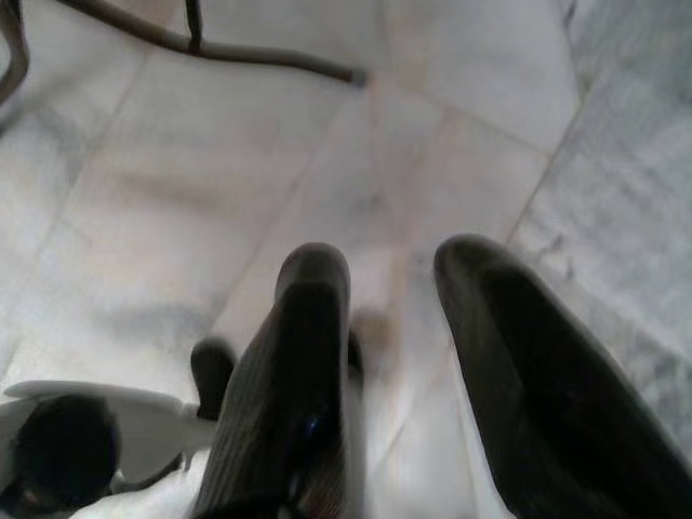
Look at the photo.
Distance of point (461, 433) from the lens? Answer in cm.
Maybe 62.3 cm.
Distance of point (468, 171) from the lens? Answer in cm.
Maybe 65.2 cm.
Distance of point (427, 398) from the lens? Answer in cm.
Maybe 63.0 cm.
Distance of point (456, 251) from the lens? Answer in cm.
Maybe 9.6 cm.
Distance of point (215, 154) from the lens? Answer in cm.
Maybe 68.6 cm.
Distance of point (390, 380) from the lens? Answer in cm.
Maybe 63.7 cm.
